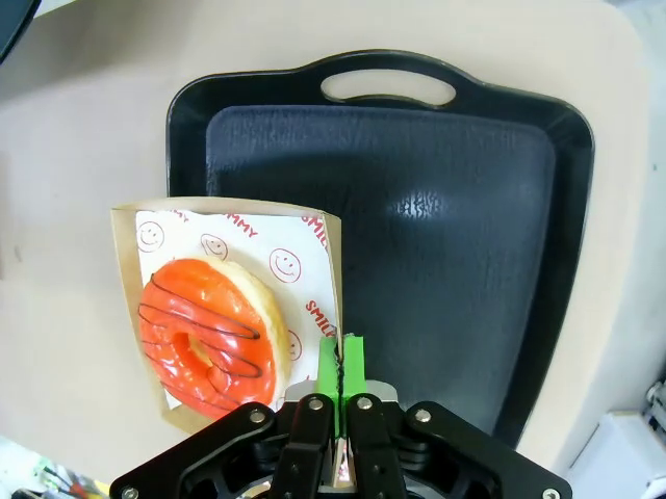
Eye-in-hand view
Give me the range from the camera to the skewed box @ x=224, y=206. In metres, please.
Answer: 0.163
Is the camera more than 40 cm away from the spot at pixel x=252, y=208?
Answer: No.
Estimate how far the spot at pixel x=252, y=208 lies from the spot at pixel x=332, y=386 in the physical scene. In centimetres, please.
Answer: 8.2
